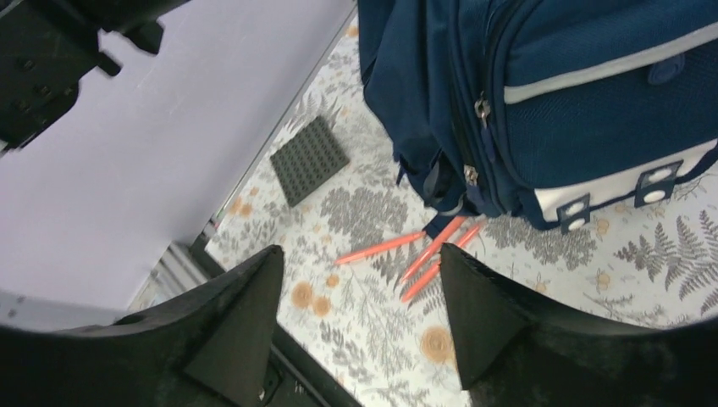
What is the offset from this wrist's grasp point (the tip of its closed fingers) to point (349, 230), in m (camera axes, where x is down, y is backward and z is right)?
(0.016, -0.403, -0.019)

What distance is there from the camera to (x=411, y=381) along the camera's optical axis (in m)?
0.43

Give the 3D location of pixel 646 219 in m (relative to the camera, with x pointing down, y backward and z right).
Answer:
(0.012, -0.378, 0.296)

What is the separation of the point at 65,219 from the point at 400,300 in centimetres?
56.6

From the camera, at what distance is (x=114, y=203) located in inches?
25.48

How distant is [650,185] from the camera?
0.29 m

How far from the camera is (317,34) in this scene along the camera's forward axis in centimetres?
80.3

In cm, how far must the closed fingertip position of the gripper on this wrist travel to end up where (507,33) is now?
11.7

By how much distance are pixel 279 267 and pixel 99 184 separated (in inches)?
24.98

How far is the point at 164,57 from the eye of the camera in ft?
2.00

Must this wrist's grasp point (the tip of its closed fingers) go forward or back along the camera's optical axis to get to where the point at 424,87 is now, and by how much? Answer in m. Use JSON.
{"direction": "forward", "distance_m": 0.063}

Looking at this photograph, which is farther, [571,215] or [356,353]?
[356,353]

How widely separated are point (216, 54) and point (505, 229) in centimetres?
58.3

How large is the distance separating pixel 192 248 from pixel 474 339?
2.438 ft

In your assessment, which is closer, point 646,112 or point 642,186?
point 646,112

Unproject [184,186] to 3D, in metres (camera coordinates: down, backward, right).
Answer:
(-0.041, -0.727, -0.356)

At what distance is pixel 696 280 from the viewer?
34.1 cm

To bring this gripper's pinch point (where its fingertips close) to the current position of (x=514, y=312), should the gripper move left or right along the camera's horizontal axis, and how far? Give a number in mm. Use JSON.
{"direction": "right", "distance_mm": 33}

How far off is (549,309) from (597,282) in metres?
0.36

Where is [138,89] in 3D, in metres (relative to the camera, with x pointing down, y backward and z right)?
(-0.196, -0.602, -0.372)

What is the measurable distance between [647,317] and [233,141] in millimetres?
726

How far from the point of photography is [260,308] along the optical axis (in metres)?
0.12

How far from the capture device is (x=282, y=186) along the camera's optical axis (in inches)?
25.51

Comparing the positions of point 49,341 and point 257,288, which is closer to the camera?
point 49,341

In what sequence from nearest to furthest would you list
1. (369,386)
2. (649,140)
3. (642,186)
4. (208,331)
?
(208,331) < (649,140) < (642,186) < (369,386)

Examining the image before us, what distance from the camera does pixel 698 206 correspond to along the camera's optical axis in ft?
1.18

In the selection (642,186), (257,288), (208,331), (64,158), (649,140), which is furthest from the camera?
(64,158)
